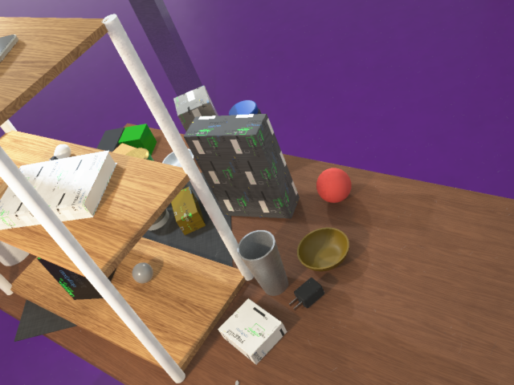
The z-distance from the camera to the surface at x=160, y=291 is 109.9 centimeters.
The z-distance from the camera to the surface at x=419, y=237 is 101.0 centimeters.
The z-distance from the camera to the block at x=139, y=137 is 141.7 centimeters.
